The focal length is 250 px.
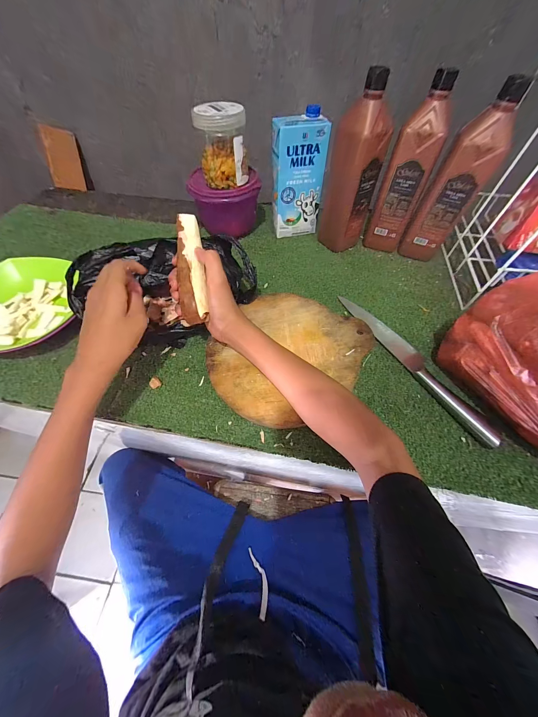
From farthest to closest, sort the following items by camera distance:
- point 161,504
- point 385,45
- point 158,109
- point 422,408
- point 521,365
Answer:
point 158,109
point 385,45
point 161,504
point 422,408
point 521,365

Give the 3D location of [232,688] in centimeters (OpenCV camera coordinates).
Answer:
(-4.6, 41.9, 32.0)

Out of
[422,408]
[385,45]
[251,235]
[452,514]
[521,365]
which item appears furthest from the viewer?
[452,514]

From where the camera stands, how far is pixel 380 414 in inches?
14.52

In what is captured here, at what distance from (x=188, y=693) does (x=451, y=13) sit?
1582 millimetres

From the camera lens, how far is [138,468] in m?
0.569

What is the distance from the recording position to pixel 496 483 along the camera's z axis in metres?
0.325

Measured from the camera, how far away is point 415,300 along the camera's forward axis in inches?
19.46

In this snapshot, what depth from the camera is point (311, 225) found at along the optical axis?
1.896 ft

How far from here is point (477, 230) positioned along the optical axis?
0.523 m

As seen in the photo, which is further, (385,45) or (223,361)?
(385,45)

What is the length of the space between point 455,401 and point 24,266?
776 millimetres

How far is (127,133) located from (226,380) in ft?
5.003

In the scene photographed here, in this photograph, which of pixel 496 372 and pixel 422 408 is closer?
pixel 496 372

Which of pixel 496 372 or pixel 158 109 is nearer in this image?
pixel 496 372

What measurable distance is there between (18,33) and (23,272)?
143.9 cm

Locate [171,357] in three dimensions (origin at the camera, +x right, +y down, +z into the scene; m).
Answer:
(-0.162, -0.002, 0.420)

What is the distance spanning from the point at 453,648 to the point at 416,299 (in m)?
0.478

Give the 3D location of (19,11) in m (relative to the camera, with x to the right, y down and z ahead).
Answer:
(-1.005, -1.395, 1.016)

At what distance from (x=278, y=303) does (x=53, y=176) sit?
1.678 m

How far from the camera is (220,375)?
377 mm

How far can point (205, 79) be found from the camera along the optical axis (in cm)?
97.3

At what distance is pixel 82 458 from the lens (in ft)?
0.992
